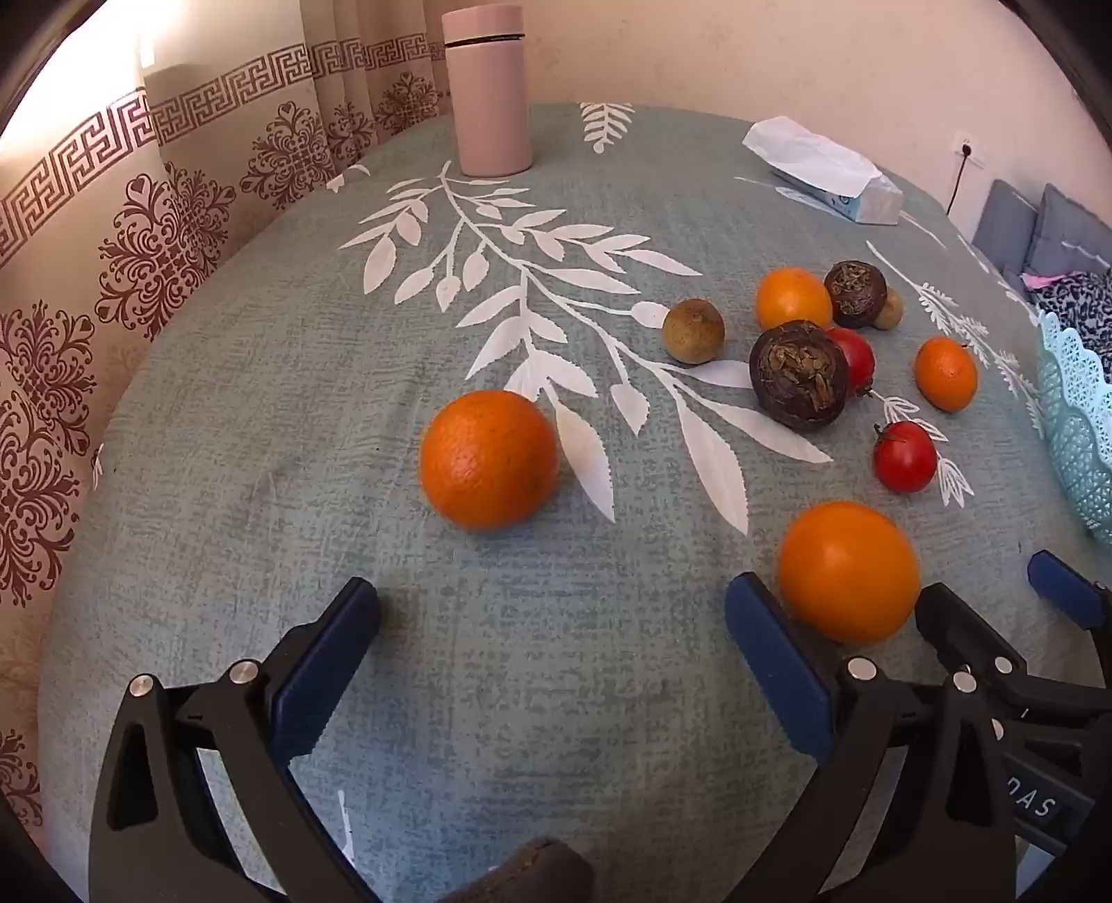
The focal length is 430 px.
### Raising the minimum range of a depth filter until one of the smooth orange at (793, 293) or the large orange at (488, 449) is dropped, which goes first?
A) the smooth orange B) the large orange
B)

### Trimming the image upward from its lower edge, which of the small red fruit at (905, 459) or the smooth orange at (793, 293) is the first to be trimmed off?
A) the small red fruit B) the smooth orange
A)

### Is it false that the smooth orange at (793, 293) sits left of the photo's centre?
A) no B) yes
B)

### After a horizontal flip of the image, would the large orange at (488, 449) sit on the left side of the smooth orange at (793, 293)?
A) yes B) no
B)

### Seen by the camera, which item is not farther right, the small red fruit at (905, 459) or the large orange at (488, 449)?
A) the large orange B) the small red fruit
A)

